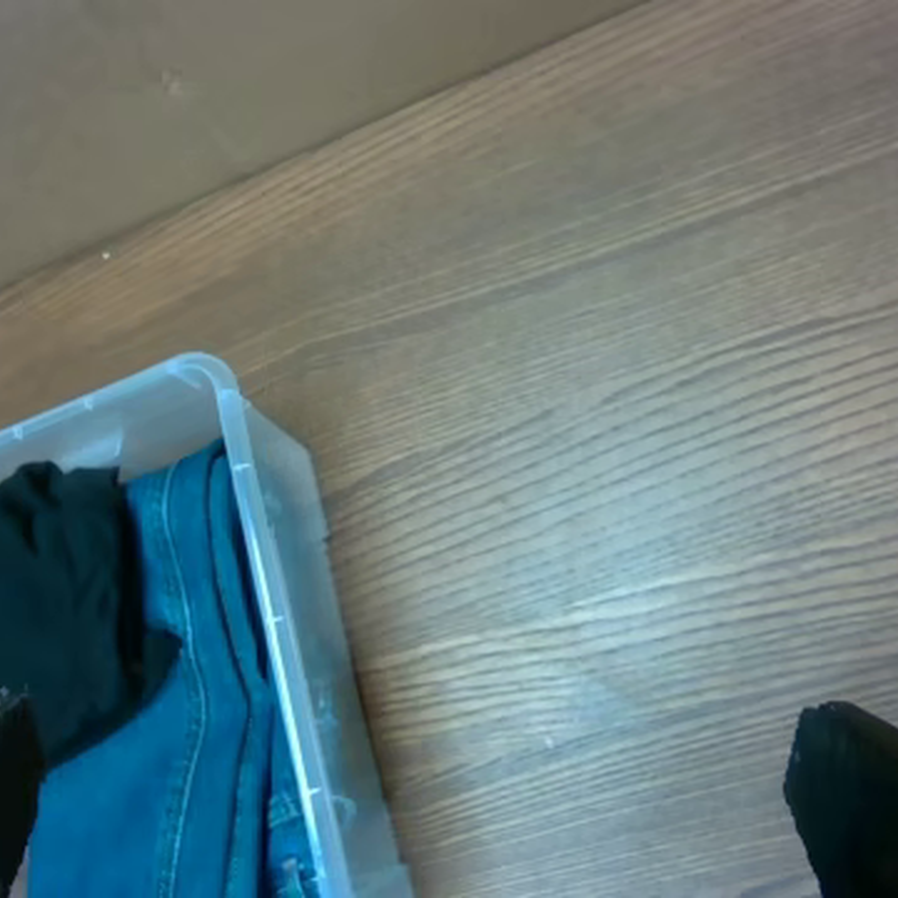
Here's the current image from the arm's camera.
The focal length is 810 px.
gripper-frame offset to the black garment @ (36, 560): 0.220 meters to the left, then 0.181 meters down, then 0.322 meters forward
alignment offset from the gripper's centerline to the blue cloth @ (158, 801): 0.149 meters to the left, then 0.307 meters down
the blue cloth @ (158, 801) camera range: 0.463 meters
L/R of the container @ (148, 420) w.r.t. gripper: Left
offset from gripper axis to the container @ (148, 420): 0.158 meters to the left, then 0.111 meters down
